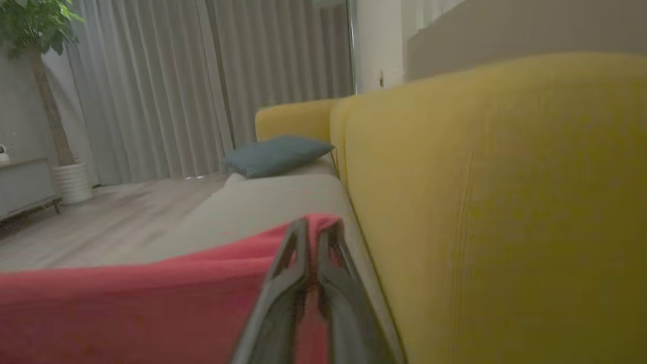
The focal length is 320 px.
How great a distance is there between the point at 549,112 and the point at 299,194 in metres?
0.869

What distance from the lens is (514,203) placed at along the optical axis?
0.295 metres

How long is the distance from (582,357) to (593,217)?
6.20 inches

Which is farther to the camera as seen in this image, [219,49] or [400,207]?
[219,49]

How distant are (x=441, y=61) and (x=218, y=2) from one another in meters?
2.991

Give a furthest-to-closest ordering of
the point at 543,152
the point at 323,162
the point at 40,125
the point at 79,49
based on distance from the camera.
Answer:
the point at 79,49 → the point at 40,125 → the point at 323,162 → the point at 543,152

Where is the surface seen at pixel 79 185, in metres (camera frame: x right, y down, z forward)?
(-2.283, 0.024, 2.859)

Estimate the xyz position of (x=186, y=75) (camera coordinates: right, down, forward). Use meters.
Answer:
(-1.465, -1.132, 3.424)

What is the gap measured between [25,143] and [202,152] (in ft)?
5.150

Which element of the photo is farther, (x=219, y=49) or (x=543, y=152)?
(x=219, y=49)

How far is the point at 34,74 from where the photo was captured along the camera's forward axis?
271.6cm

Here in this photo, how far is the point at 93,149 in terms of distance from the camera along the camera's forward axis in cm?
355.2

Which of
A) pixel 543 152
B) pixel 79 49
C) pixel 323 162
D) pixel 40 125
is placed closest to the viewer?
pixel 543 152

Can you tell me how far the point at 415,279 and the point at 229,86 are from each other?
3464 mm

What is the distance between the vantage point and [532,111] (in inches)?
11.54

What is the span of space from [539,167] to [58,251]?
2.297 metres

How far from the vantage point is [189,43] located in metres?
3.364

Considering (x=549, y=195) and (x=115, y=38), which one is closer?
(x=549, y=195)

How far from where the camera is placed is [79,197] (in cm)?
286.2

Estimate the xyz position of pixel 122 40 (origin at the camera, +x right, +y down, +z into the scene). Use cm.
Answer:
(-212.7, -149.7, 333.7)

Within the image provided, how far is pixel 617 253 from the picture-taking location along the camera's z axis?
29.2cm

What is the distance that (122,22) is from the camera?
3.307 metres

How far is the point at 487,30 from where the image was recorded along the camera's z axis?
0.823 metres
